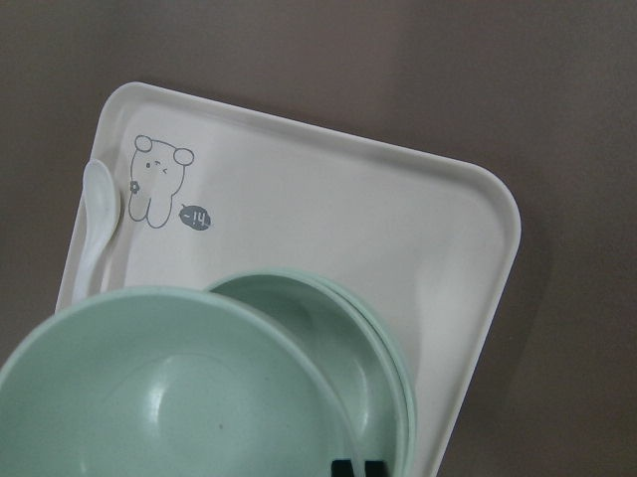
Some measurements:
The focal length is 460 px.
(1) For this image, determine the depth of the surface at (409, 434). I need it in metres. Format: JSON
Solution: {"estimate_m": 0.246}
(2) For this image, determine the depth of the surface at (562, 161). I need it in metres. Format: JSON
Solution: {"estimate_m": 0.221}
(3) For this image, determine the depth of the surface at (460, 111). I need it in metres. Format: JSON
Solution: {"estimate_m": 0.243}
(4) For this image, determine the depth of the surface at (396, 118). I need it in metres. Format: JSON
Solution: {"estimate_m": 0.258}
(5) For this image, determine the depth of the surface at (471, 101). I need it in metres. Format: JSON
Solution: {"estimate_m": 0.240}
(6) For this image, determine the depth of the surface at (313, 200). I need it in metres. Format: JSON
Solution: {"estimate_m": 0.279}
